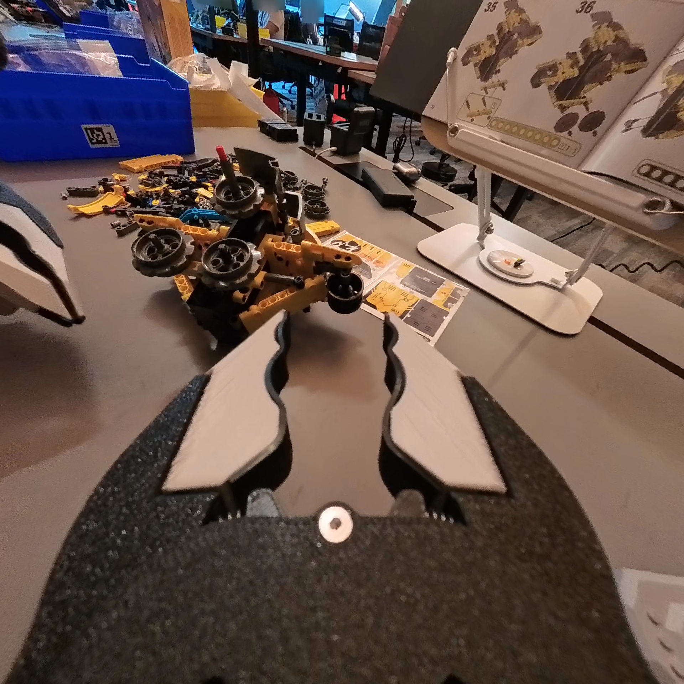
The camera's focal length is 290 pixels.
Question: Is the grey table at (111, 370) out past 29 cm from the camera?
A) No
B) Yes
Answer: A

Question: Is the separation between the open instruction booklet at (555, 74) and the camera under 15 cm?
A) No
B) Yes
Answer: A

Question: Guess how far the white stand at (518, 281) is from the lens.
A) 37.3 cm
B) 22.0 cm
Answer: A

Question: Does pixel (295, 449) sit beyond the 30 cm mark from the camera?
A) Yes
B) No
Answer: B

